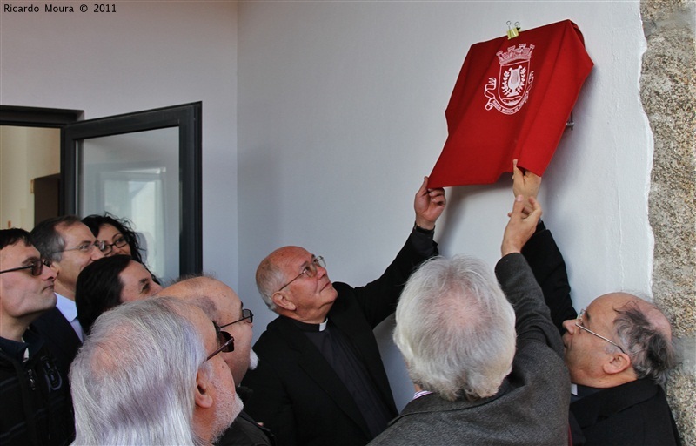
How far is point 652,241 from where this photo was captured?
1758mm

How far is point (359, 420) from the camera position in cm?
236

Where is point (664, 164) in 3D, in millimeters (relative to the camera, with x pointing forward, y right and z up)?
(1727, 802, 149)

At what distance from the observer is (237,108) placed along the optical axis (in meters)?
4.38

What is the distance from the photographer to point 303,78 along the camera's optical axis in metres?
3.54

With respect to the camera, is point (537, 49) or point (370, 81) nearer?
point (537, 49)

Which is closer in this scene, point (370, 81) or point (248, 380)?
point (248, 380)

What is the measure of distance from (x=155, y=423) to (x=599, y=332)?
3.62 feet

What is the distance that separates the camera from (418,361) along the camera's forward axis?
4.74 ft

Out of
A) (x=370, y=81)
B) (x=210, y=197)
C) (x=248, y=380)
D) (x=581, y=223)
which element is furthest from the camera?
(x=210, y=197)

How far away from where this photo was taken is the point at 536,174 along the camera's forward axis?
6.35 feet

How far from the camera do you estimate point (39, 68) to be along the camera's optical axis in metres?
3.90

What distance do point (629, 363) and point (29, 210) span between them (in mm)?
5572

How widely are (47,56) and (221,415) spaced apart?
10.7 ft

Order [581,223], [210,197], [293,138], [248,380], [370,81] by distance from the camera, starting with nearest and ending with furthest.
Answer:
[581,223] < [248,380] < [370,81] < [293,138] < [210,197]

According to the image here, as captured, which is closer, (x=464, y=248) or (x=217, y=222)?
(x=464, y=248)

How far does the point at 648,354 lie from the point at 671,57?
0.74 m

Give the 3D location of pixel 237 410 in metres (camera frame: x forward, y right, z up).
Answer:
(1.40, -0.23, -0.38)

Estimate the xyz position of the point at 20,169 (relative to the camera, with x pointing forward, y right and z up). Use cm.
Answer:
(605, -291, 48)

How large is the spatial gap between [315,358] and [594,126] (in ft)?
3.96

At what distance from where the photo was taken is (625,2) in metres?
1.84

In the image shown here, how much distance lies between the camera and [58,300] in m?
2.69

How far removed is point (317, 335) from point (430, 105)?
97cm
